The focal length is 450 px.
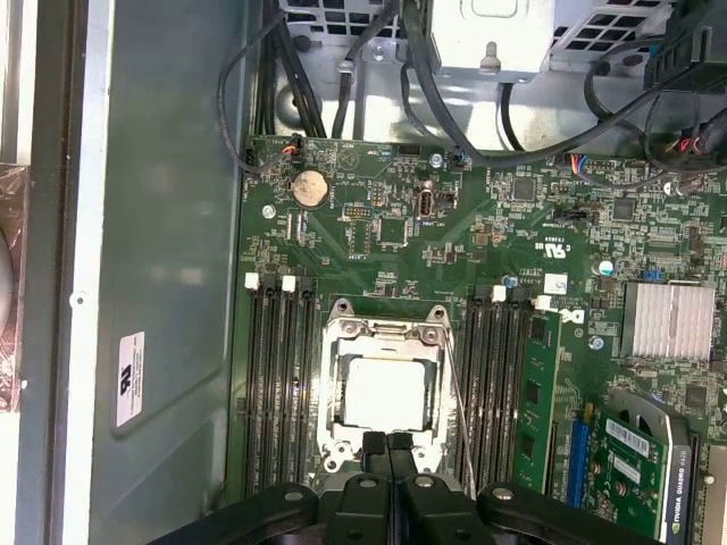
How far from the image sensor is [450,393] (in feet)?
0.858

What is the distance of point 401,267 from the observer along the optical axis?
0.858 ft

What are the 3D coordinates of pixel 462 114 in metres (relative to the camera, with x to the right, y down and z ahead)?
(0.062, -0.099, 0.271)

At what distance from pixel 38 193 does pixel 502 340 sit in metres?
0.225

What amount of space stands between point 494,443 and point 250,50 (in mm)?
256

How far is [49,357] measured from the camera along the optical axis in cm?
11.4

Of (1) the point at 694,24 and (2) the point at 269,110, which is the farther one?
(2) the point at 269,110

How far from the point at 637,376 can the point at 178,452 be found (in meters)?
0.252

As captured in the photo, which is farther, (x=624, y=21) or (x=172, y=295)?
(x=624, y=21)

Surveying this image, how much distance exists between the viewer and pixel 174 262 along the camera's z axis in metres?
0.184

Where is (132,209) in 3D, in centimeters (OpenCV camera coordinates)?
(-7.5, -2.2, 14.7)

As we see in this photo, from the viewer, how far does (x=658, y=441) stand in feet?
0.641

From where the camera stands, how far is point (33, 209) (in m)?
0.113

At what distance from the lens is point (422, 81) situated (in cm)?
19.5

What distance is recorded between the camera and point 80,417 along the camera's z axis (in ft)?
0.379

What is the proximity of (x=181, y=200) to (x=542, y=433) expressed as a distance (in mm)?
209

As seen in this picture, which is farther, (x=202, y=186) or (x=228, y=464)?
(x=228, y=464)
